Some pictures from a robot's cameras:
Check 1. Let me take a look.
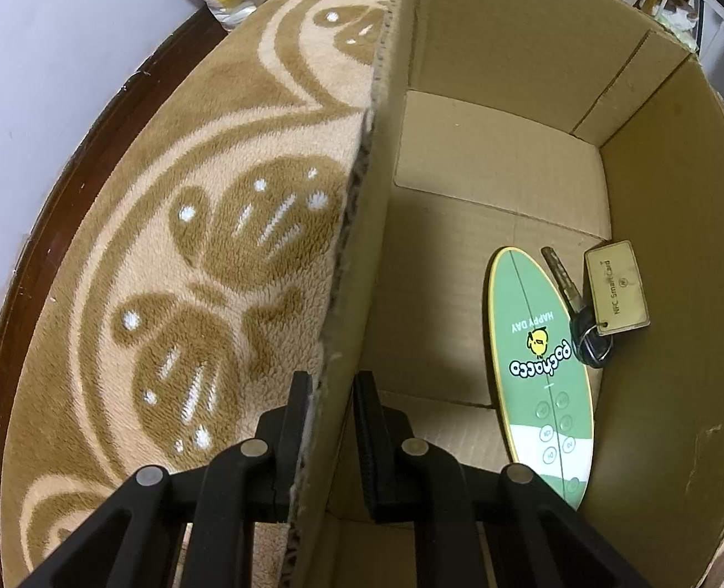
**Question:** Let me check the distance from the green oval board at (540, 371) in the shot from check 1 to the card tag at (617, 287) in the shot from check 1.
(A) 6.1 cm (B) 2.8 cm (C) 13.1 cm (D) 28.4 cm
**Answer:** A

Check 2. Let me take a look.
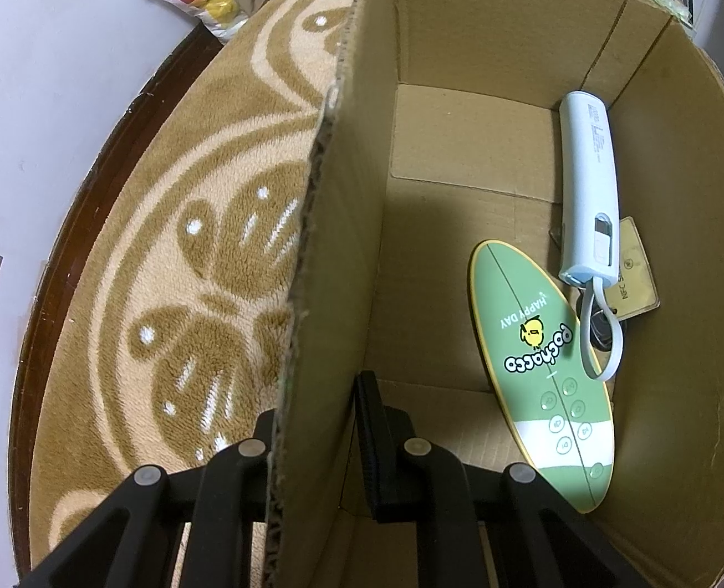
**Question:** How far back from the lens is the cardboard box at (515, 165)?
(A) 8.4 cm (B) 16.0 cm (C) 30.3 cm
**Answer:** B

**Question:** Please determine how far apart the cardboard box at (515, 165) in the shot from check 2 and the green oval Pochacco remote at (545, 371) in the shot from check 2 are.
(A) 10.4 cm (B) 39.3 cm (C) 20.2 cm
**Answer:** A

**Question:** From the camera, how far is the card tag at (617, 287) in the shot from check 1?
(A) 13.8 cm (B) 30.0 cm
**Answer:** A

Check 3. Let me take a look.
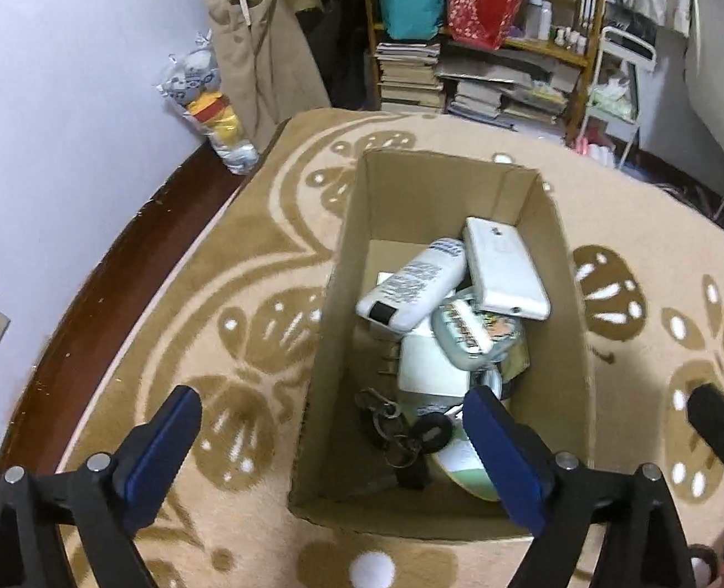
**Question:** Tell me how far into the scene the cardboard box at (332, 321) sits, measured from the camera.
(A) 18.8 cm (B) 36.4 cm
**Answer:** A

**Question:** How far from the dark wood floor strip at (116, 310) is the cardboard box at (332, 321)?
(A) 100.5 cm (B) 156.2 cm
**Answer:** A

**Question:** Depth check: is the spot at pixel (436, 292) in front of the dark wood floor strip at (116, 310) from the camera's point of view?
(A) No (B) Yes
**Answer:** B

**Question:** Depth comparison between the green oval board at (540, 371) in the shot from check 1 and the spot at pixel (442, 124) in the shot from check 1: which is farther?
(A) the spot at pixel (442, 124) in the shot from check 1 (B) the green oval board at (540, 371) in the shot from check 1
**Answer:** A

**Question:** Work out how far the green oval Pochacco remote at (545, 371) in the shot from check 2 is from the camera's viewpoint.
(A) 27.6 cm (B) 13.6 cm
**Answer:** B

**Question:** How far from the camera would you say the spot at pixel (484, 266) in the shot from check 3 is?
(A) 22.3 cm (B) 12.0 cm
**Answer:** A

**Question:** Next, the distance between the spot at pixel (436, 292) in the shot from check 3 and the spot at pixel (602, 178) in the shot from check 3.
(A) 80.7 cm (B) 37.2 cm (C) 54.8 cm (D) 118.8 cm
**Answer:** B

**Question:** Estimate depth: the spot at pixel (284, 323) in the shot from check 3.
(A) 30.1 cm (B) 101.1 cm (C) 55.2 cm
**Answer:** A

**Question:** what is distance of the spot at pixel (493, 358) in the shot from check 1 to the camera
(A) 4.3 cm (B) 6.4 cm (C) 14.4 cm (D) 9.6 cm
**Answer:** C

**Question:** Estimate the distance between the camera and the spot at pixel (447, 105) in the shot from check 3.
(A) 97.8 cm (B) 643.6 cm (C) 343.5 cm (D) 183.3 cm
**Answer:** A

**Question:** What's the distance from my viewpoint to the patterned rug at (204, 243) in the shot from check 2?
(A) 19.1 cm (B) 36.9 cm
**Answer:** A

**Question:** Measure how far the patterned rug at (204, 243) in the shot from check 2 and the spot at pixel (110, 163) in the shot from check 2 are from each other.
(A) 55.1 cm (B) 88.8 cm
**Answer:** B

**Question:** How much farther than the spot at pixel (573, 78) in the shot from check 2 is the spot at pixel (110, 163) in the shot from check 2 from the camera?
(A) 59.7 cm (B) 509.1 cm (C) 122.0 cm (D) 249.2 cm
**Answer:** A

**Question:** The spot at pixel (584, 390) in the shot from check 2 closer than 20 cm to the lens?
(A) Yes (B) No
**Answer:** A

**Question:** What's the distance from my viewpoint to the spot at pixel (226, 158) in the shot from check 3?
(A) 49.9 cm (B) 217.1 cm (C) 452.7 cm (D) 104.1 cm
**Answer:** D

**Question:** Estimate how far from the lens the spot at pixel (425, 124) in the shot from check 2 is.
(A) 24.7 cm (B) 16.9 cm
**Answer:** B

